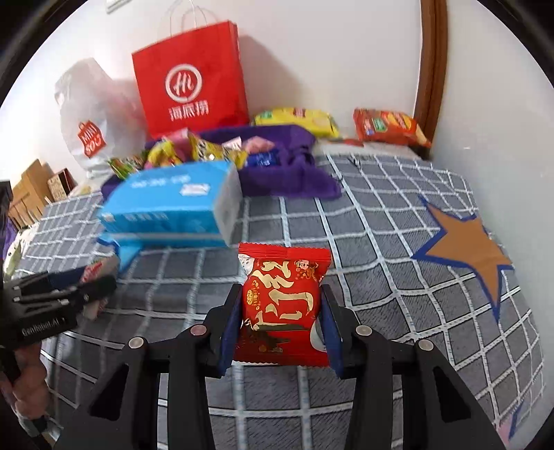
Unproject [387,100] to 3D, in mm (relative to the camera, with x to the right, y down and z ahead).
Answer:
(281, -356, 429)

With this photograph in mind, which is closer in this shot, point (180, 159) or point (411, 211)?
point (411, 211)

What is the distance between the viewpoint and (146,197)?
0.592 ft

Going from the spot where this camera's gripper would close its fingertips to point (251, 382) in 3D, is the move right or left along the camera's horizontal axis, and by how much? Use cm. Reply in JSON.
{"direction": "left", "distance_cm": 2.1}

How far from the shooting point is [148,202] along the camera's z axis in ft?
0.574

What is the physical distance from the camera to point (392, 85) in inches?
15.55

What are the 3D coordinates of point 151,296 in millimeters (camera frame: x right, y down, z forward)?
(-120, 56, 166)

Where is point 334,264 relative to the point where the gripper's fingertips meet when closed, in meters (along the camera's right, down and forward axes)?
(0.046, -0.011, 0.058)

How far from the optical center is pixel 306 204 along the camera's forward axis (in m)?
0.250

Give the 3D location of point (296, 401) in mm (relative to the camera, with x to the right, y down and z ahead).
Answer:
(10, 107, 108)

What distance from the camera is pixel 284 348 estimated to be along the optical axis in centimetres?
9.3

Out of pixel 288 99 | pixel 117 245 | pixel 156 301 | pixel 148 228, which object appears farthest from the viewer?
pixel 288 99

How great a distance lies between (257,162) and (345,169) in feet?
0.428

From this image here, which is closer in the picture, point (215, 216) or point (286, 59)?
point (215, 216)

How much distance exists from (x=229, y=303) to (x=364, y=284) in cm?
12.1

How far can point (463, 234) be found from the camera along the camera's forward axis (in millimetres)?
200

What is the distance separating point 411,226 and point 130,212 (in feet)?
0.987

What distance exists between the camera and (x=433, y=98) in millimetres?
361

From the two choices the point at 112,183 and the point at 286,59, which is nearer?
the point at 112,183

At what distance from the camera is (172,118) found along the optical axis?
370mm

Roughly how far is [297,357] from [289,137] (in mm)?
361

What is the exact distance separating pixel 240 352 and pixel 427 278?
0.171 m

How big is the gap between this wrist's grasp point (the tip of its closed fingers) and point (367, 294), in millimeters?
78

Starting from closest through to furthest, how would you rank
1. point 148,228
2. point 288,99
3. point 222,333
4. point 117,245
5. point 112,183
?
point 222,333, point 148,228, point 117,245, point 112,183, point 288,99

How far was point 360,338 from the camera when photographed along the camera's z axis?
0.071m

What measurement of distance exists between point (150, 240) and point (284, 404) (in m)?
0.201

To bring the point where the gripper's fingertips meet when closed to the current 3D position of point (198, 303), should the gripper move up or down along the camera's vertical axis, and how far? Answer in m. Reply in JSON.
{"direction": "down", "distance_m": 0.020}
